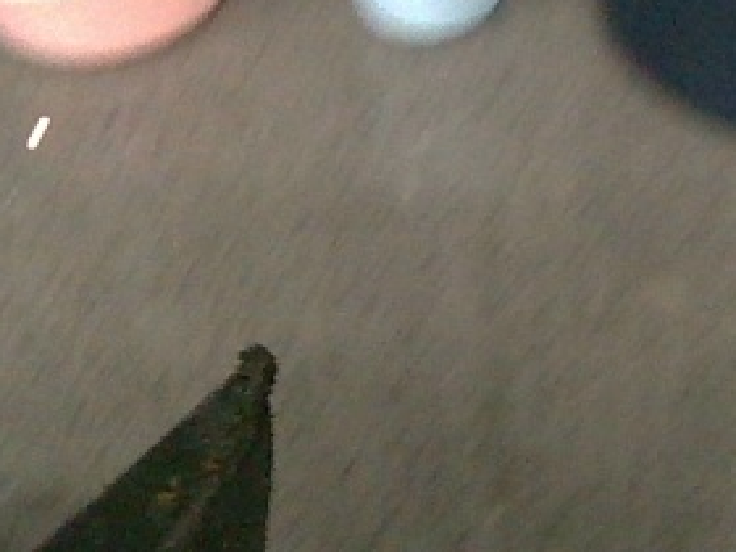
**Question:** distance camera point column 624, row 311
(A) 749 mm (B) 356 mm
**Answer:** (B)

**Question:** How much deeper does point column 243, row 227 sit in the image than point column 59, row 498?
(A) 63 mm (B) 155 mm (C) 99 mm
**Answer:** (A)

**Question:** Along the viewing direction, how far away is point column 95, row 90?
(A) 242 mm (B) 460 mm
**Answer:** (B)

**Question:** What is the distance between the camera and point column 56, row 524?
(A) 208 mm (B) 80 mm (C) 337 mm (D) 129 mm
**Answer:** (C)

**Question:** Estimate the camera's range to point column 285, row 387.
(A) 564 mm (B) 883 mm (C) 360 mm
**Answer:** (C)

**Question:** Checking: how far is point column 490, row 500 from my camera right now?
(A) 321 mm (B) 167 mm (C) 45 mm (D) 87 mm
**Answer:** (A)

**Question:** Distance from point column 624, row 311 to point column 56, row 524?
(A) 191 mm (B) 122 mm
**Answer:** (A)

